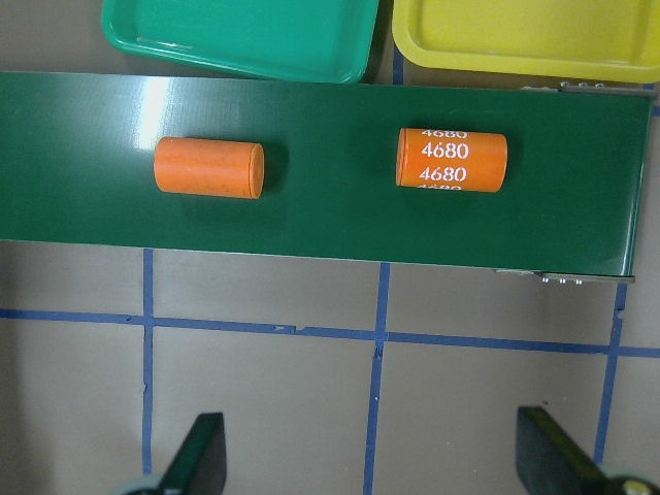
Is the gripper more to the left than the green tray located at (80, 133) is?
nope
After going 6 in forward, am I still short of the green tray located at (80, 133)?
yep
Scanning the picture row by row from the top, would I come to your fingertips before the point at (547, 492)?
yep
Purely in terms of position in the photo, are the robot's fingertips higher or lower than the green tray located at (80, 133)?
lower
